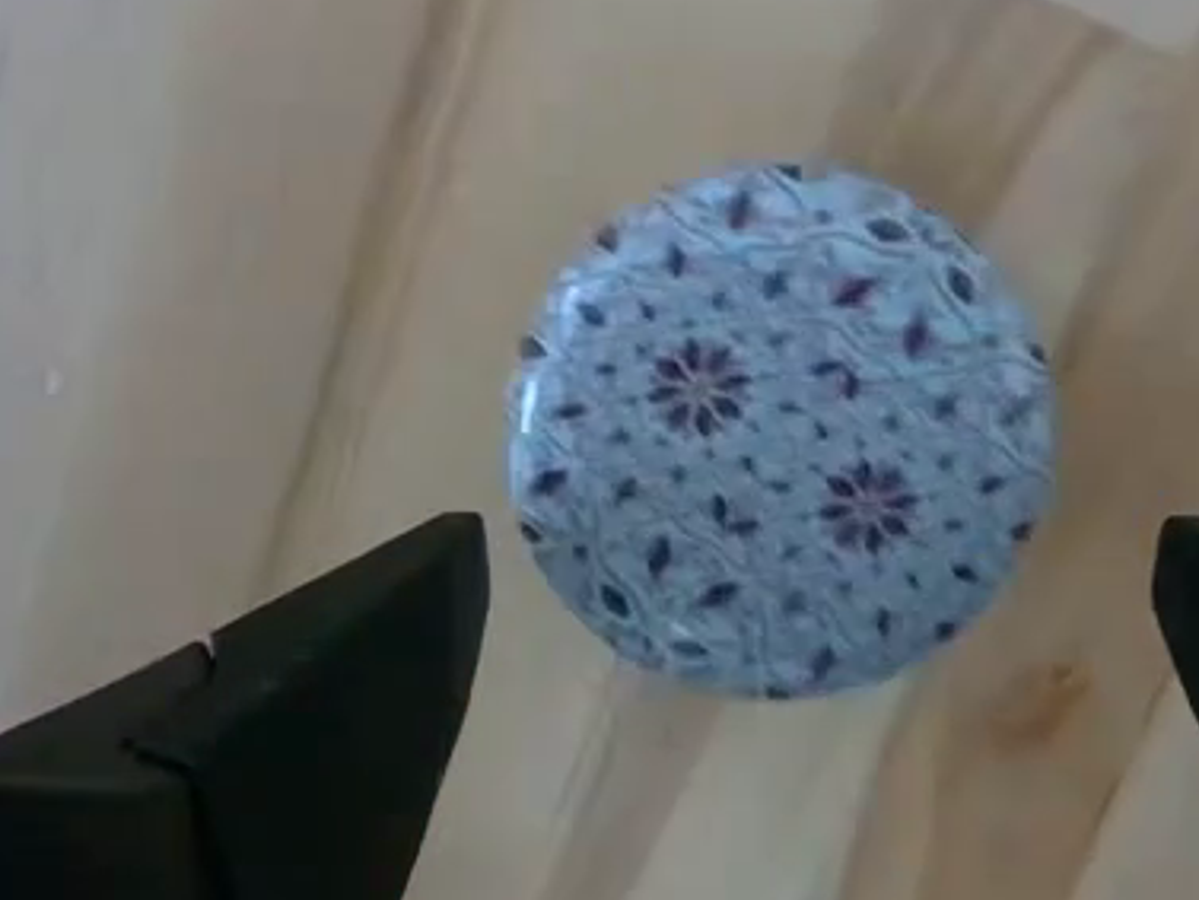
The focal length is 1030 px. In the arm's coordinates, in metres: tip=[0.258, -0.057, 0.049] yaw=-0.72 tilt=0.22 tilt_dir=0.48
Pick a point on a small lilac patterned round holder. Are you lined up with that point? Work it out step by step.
Small lilac patterned round holder: pixel (783, 418)
Spot straight below the gripper: (823, 547)
Error right in the picture ≈ -0.005 m
Error up in the picture ≈ 0.014 m
Picture right, in the arm's axes = (cos(yaw), sin(yaw)) = (cos(-0.72), sin(-0.72)) = (0.752, -0.659)
Picture up, in the arm's axes = (-sin(yaw), cos(yaw)) = (0.659, 0.752)
Move = error right × picture right + error up × picture up = -0.005 × (0.752, -0.659) + 0.014 × (0.659, 0.752) = (0.005, 0.014) m
New position = tip + move = (0.258, -0.057) + (0.005, 0.014) = (0.263, -0.043) m
Distance to move = √(0.005² + 0.014²) = 0.015 m
Lined up (within 0.02 m)? 0.015 < 0.02, so yes
